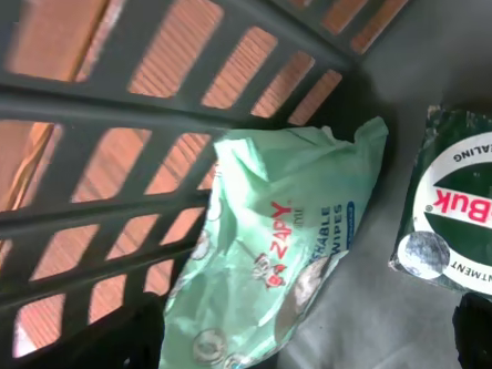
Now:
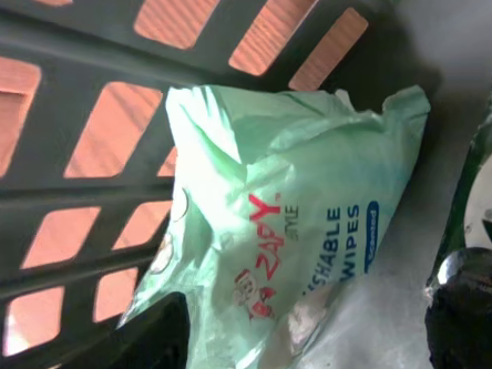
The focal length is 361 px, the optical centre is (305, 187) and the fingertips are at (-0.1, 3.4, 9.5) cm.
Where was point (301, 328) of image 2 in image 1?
[303, 294]
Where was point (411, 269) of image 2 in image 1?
[380, 251]
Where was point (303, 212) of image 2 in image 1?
[305, 210]
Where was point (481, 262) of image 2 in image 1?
[425, 240]
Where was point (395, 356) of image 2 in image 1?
[370, 315]
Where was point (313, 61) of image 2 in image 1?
[303, 103]
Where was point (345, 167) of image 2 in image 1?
[332, 179]
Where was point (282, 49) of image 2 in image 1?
[285, 100]
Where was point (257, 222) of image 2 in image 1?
[275, 219]
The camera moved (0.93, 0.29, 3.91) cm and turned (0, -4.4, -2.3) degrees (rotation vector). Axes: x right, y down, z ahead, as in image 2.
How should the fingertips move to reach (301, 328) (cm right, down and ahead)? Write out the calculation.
Match in image 1: (303, 294)
Lens distortion: small
Corrected for the turn = (303, 294) rotated by (0, 4.4, 2.3) degrees = (326, 295)
Disparity in y = 295 − 328 = -33 px
Pixels from centre = 295 − 187 = 108 px
Depth = (focal length × move down − pixels from centre × move ahead) ÷ disparity = (361 × 0.29 − 108 × 3.91) ÷ (-33) = (104.69 − 422.28) ÷ (-33) = -317.59 ÷ (-33) = 9.6 cm
Right of the camera = (x − centre x) × depth ÷ focal length = (301 − 305) × 9.6 ÷ 361 = -0.1 cm
Down from the camera = (y − centre y) × depth ÷ focal length = (328 − 187) × 9.6 ÷ 361 = 3.7 cm
Offset = (right, down, depth) − fingertips = (-0.1, 3.7, 9.6) − (-0.1, 3.4, 9.5) = (0.0, 0.3, 0.1) cm
Between the fingers? yes
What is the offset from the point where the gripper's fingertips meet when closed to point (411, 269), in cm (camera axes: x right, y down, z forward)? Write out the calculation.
Match in image 1: (380, 251)
Lens distortion: small
Corrected for the turn = (380, 251) rotated by (0, 4.4, 2.3) degrees = (407, 256)
Disparity in y = 256 − 269 = -13 px
Pixels from centre = 256 − 187 = 69 px
Depth = (focal length × move down − pixels from centre × move ahead) ÷ disparity = (361 × 0.29 − 69 × 3.91) ÷ (-13) = (104.69 − 269.79) ÷ (-13) = -165.1 ÷ (-13) = 12.7 cm
Right of the camera = (x − centre x) × depth ÷ focal length = (411 − 305) × 12.7 ÷ 361 = 3.7 cm
Down from the camera = (y − centre y) × depth ÷ focal length = (269 − 187) × 12.7 ÷ 361 = 2.9 cm
Offset = (right, down, depth) − fingertips = (3.7, 2.9, 12.7) − (-0.1, 3.4, 9.5) = (3.8, -0.5, 3.2) cm
Between the fingers? no
